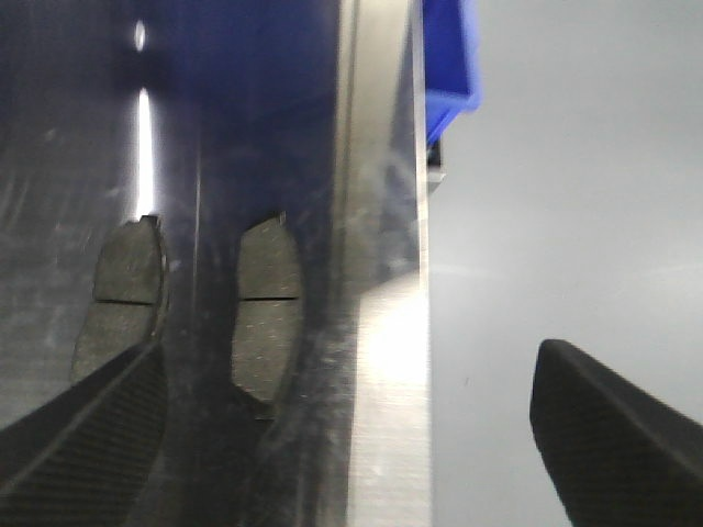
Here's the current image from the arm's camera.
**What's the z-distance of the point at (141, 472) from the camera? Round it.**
around 10 centimeters

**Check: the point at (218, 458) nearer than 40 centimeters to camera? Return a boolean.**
true

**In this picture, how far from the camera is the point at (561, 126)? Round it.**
around 138 centimeters

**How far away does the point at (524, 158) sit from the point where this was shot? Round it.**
around 134 centimeters

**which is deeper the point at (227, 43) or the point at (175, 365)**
the point at (227, 43)

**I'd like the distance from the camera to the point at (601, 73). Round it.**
around 145 centimeters

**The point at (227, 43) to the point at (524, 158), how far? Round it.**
around 108 centimeters

